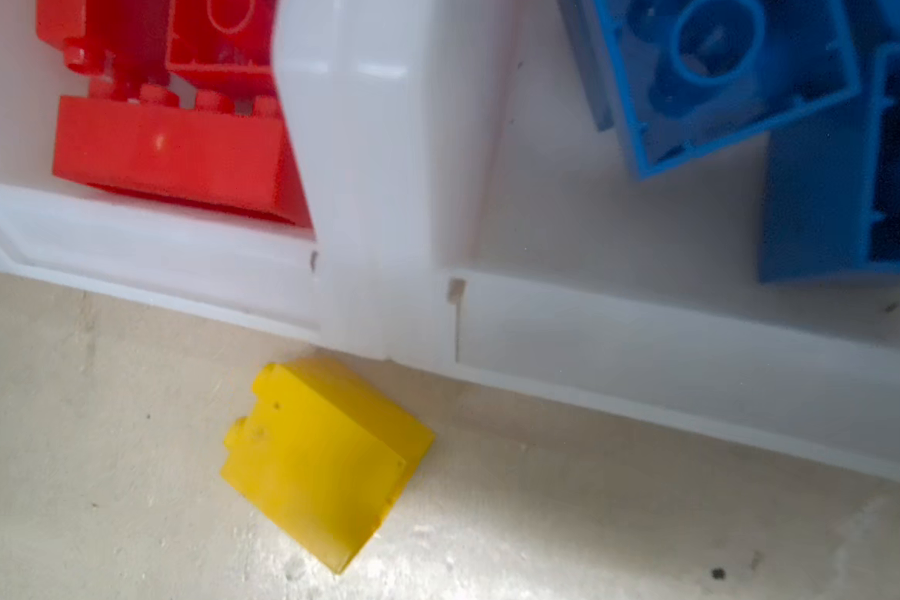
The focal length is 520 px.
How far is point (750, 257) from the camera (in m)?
0.121
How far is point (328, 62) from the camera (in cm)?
6.6
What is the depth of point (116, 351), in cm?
17.5
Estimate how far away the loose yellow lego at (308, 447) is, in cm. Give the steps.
Physical size ≈ 4.0 cm
Edges: (253, 407), (392, 508)
Size in pixels = √((392 - 253)² + (508 - 407)²) = 172 px
Distance = focal length · physical size / size in pixels = 520 · 4.0 / 172 = 12.1 cm
